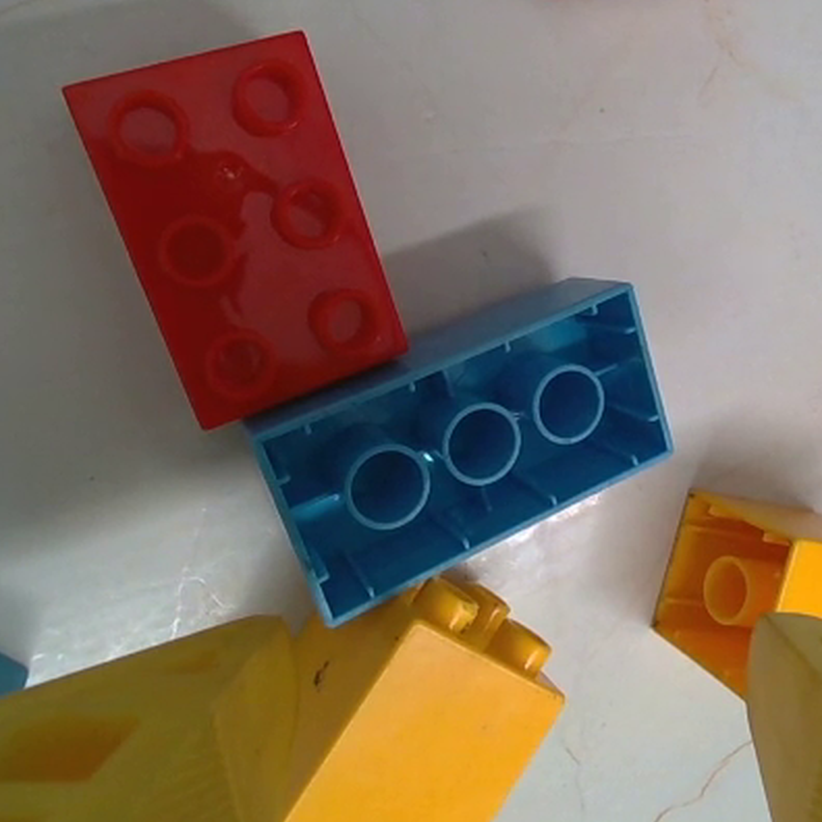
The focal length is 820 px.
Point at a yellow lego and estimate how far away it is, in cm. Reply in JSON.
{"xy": [748, 561], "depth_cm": 15.8}
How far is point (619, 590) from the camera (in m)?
0.168
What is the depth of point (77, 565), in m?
0.125
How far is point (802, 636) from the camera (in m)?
0.083
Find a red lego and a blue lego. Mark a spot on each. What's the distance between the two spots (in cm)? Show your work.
Red lego: at (218, 156), depth ~ 10.8 cm
Blue lego: at (513, 412), depth ~ 13.2 cm
Offset in the image plane ~ 5.3 cm
Depth offset = 13.2 - 10.8 = 2.4 cm
Total distance = sqrt(offset in the image plane**2 + depth offset**2) = sqrt(5.3**2 + 2.4**2) = 5.8 cm
